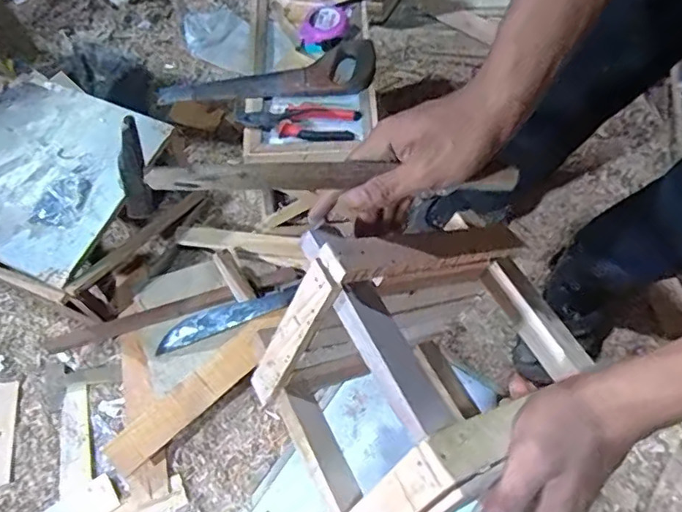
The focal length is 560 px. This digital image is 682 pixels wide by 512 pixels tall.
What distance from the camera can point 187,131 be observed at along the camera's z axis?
1129 millimetres

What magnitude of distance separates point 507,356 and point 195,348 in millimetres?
505

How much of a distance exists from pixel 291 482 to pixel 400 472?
0.263 meters

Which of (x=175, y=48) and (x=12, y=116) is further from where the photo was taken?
(x=175, y=48)

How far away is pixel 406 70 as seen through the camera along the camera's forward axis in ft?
3.991

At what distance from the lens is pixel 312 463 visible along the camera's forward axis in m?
0.432

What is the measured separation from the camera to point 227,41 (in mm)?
1259

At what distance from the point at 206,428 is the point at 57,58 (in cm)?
87.1

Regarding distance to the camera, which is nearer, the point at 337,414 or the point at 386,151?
the point at 386,151

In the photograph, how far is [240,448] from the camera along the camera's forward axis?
0.863 metres

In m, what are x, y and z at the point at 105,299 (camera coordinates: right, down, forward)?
(-0.416, 0.077, 0.979)

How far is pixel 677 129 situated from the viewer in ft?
3.549

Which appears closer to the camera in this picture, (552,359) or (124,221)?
(552,359)

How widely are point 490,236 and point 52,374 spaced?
2.555 feet

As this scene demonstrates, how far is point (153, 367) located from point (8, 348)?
28.1cm

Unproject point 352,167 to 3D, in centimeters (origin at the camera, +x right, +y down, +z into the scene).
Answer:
(0.8, -6.3, 39.9)

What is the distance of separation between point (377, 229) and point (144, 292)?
0.614 metres

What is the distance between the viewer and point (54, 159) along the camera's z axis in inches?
34.44

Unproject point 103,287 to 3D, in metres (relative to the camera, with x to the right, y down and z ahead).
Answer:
(-0.419, 0.056, 0.978)

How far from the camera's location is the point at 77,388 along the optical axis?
2.931ft

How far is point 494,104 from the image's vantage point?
366 millimetres

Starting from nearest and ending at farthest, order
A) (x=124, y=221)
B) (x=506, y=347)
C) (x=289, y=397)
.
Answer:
(x=289, y=397) < (x=506, y=347) < (x=124, y=221)

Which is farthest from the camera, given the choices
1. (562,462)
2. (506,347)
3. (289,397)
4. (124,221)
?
(124,221)
